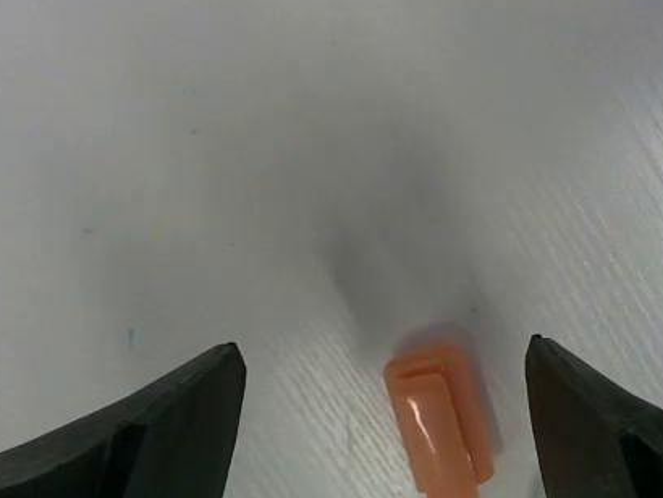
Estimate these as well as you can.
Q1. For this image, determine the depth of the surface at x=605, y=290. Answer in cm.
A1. approx. 17.0 cm

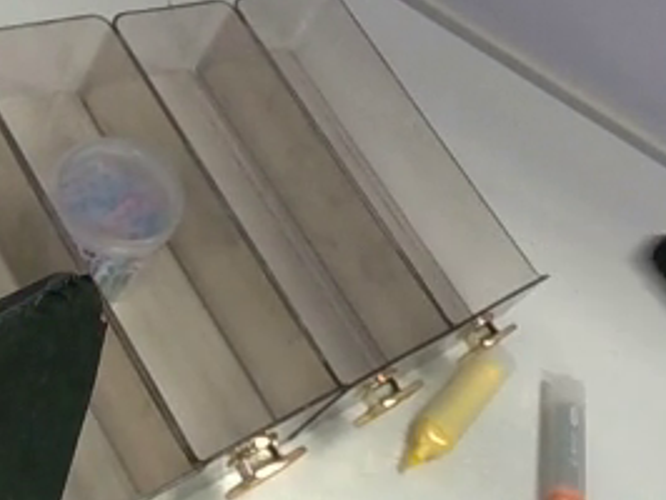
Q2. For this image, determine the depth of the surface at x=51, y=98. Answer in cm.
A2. approx. 52.2 cm

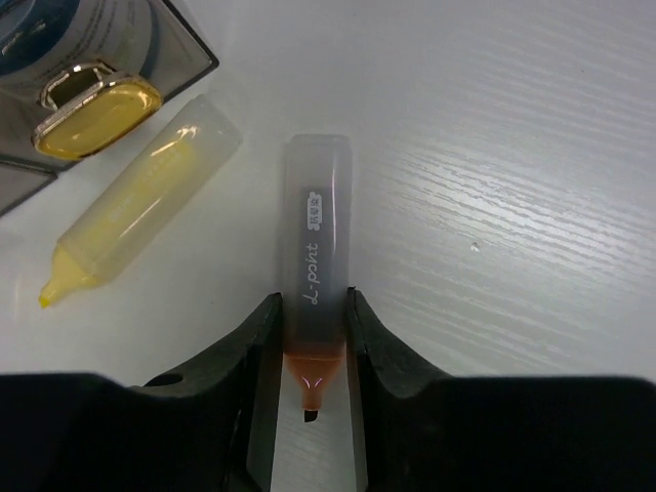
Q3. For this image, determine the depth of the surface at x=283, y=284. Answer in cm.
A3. approx. 14.7 cm

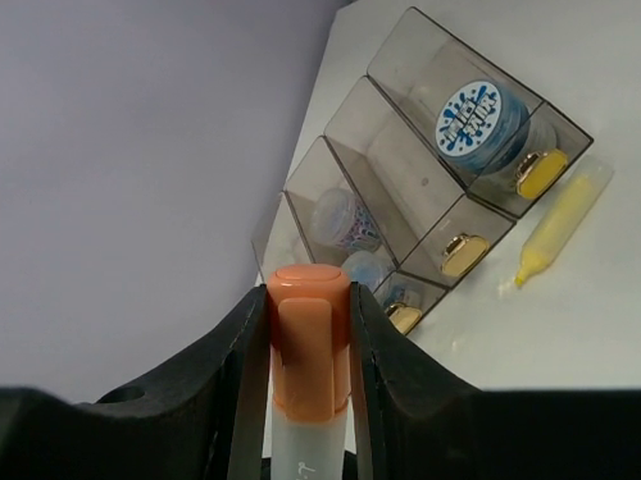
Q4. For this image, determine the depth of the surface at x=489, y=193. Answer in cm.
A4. approx. 36.0 cm

